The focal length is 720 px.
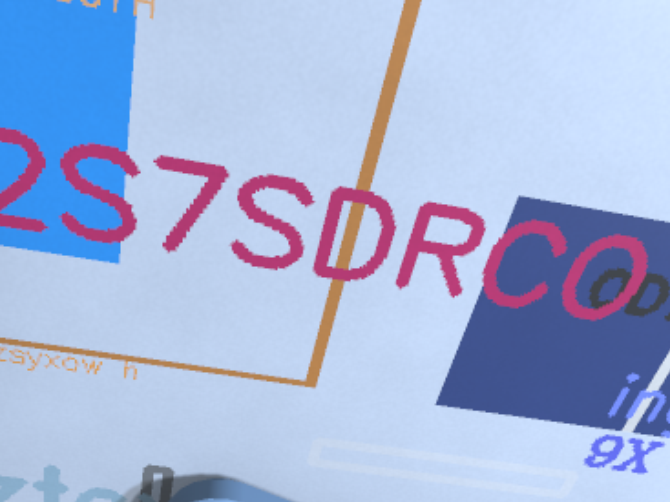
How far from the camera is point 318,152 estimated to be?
0.105 m

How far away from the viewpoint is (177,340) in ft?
0.392

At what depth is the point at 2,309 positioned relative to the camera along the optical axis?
11.4 cm

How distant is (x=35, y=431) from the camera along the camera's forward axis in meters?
0.127

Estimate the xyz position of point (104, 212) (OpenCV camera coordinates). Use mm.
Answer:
(-35, -6, 107)

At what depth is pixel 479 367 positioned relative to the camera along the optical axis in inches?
4.98

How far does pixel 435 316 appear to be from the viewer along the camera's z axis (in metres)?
0.121

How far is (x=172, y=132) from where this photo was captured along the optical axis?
102mm

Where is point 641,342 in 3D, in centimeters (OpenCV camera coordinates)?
(5.2, 1.6, 12.6)

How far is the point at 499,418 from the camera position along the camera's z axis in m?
0.133

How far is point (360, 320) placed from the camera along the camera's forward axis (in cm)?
12.0
